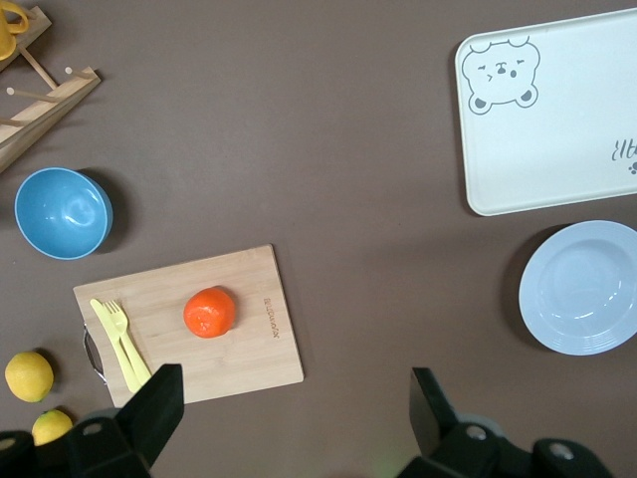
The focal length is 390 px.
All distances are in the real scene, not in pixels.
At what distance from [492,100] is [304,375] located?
0.532m

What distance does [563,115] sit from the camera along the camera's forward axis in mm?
579

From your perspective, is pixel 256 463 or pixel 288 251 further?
pixel 256 463

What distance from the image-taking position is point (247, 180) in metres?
0.602

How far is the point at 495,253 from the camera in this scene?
624 millimetres

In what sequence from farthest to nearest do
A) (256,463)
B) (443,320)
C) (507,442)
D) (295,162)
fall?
(256,463), (443,320), (295,162), (507,442)

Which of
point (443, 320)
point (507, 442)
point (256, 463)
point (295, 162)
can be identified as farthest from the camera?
point (256, 463)

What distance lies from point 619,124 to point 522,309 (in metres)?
0.316

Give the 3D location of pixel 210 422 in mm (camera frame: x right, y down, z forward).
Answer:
(-196, 316, 675)

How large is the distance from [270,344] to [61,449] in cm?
54.6

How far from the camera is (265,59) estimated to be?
22.43 inches

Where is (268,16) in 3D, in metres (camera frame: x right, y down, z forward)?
(-0.078, -0.331, 0.559)

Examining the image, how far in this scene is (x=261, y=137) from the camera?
0.590 metres

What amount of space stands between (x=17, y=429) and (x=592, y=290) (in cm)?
101.4

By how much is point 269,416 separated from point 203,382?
0.426 ft

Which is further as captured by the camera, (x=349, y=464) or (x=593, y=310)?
(x=349, y=464)

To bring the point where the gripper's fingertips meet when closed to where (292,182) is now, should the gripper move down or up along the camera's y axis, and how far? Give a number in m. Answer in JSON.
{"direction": "up", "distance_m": 0.157}

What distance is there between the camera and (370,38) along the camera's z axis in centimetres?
56.4

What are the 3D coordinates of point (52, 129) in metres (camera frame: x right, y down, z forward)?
(-0.415, -0.175, 0.589)

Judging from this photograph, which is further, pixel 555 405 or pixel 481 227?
pixel 555 405

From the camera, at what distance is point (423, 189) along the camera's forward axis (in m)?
0.604

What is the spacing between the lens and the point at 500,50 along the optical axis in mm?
562

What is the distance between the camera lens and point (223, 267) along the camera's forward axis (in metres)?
0.612

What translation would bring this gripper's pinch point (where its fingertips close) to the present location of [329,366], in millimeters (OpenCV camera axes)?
(24, 148, 493)

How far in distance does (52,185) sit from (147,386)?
0.576m

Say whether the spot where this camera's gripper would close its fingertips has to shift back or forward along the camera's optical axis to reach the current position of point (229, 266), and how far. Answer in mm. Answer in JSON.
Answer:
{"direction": "forward", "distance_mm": 448}

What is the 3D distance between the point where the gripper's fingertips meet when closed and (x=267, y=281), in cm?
45.8
